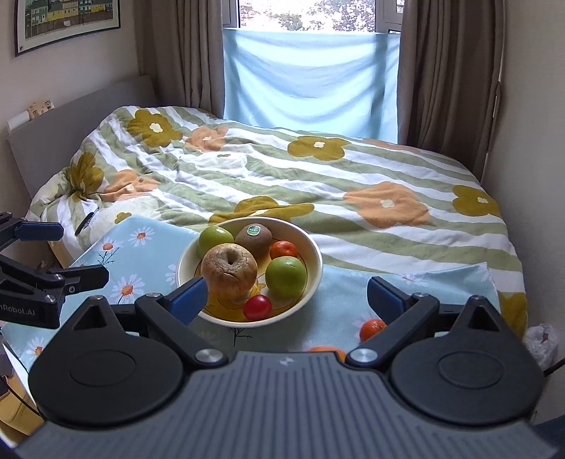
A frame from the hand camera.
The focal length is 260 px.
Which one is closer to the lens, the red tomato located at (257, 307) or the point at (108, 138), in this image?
The red tomato located at (257, 307).
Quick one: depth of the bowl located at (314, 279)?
33cm.
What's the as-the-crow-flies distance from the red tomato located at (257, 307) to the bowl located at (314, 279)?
8cm.
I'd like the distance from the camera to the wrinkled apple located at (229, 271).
30cm.
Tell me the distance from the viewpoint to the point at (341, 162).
104cm.
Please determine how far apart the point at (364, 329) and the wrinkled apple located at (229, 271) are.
17cm.
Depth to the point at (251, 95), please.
160cm.
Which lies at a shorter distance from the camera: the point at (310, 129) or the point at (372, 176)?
The point at (372, 176).
